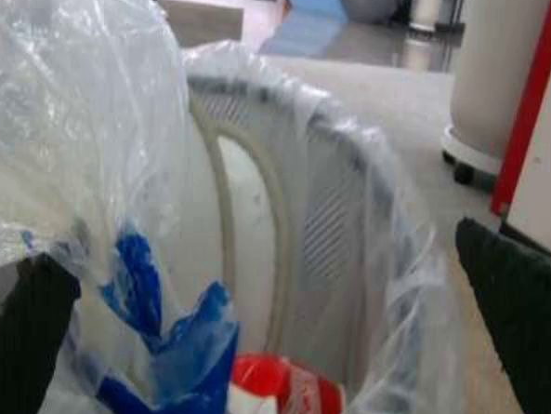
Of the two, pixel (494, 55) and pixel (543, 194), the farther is pixel (494, 55).
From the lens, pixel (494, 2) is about 5ft away.
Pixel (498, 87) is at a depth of 5ft.
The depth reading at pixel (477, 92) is 5ft.
